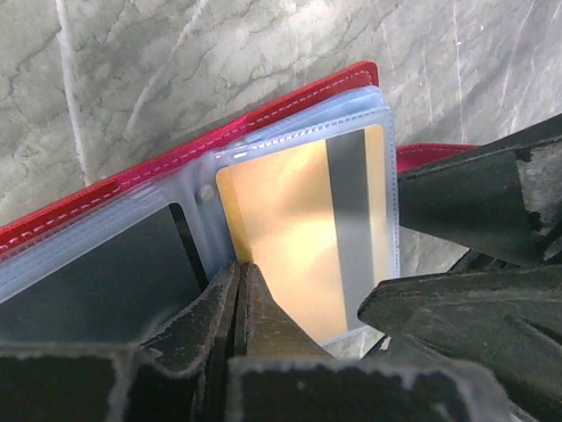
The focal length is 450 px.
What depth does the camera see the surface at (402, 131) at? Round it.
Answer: 19 cm
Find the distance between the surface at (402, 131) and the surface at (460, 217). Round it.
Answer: 5 cm
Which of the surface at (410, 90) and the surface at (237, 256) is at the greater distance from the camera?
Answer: the surface at (410, 90)
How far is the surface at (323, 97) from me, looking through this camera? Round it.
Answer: 15 cm
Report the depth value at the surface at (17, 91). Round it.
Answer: 10 cm
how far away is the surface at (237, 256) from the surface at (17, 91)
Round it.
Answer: 8 cm
